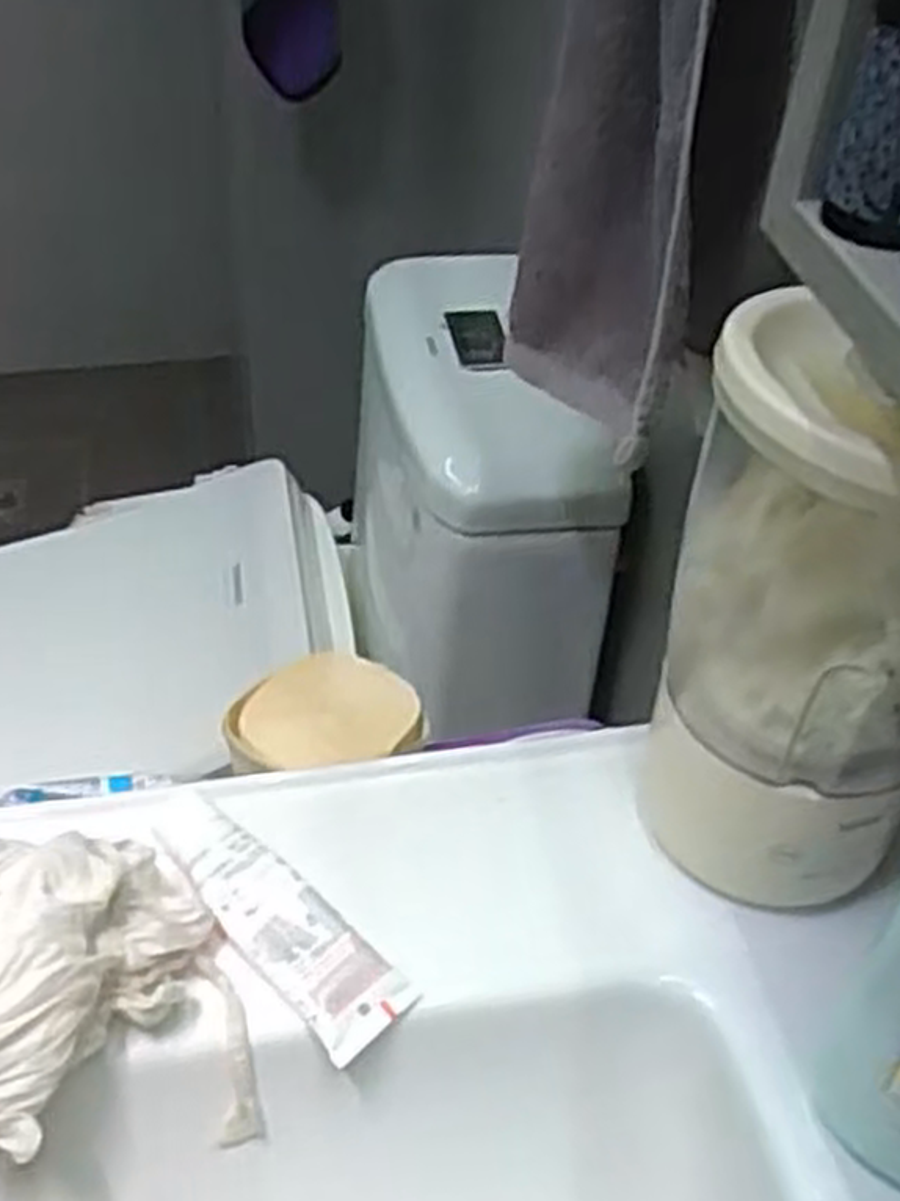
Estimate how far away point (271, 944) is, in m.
0.527
